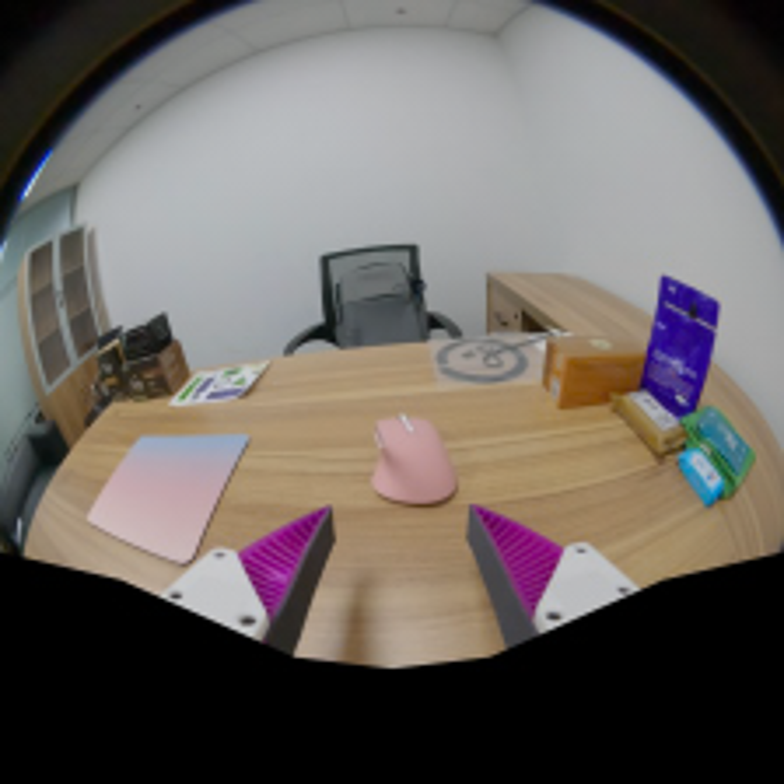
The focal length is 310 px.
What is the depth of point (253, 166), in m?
1.23
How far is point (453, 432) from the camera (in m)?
0.36
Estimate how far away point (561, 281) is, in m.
1.06
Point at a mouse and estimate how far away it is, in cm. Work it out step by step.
Position in the image: (414, 467)
Edge pixels: (379, 458), (446, 458)
Size in the image = 446 − 379 = 67 px
Real size ≈ 6.4 cm
Distance = focal length × real size ÷ size in the image = 310 × 6.4 ÷ 67 = 29.6 cm
